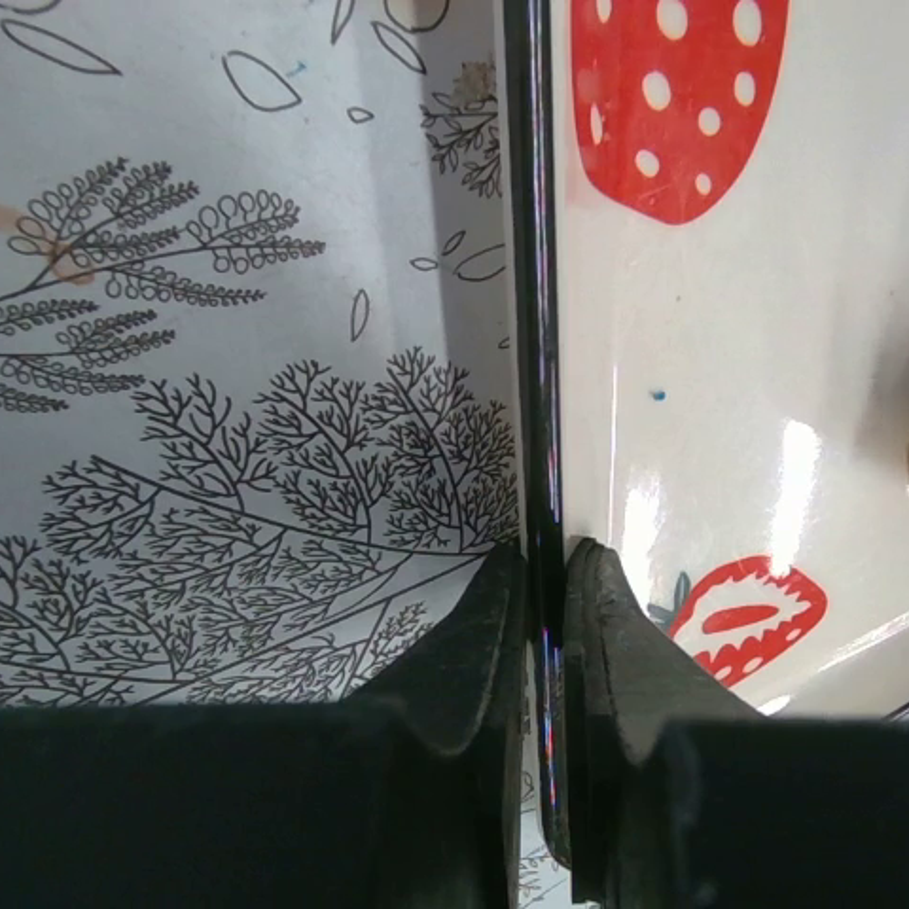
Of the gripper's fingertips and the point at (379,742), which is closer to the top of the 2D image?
The gripper's fingertips.
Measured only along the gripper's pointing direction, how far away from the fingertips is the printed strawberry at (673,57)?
Approx. 3.8 centimetres.
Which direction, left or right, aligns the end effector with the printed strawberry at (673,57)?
Right.
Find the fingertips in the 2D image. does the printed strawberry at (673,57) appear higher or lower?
Higher.
